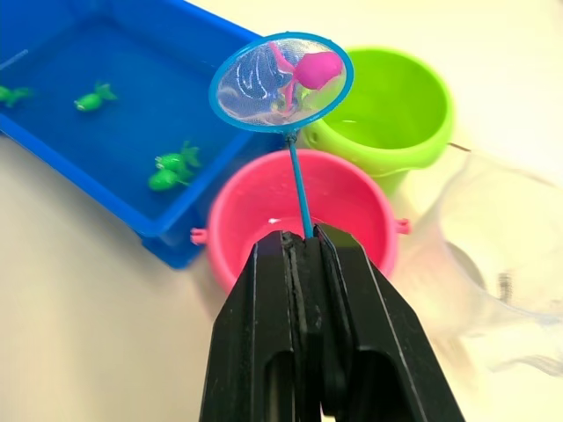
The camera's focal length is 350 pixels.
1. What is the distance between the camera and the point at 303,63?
18.1 cm
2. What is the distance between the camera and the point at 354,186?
21.9 cm
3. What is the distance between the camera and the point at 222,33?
30.8 cm
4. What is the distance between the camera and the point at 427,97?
25.9 cm
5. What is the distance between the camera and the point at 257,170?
21.9 cm
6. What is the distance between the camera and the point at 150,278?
25.8 cm
